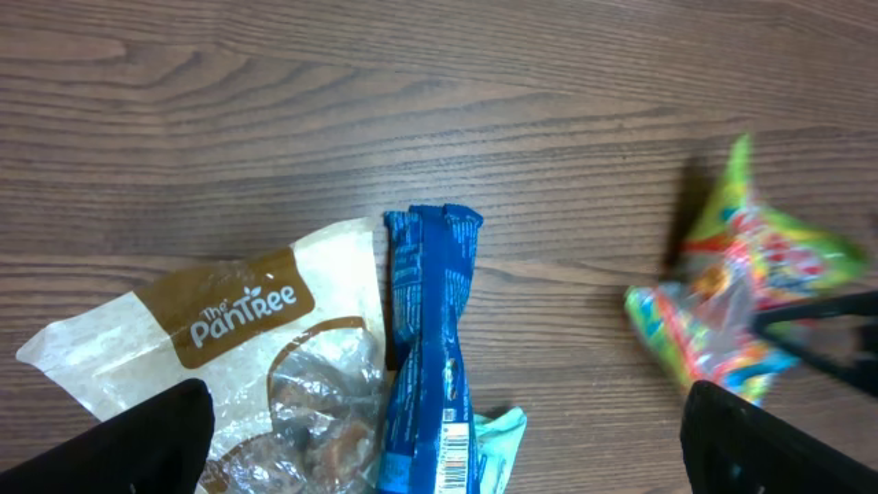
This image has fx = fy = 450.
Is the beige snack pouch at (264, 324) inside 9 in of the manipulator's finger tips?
Yep.
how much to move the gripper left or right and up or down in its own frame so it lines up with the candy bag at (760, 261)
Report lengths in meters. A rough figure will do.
It's 0.22 m right and 0.07 m down.
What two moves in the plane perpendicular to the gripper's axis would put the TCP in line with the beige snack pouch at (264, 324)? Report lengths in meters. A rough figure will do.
It's 0.09 m left and 0.06 m down.
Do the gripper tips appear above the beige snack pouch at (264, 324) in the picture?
Nope.
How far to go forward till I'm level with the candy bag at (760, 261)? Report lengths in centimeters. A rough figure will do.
Around 20 cm forward.
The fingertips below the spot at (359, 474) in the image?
Nope.
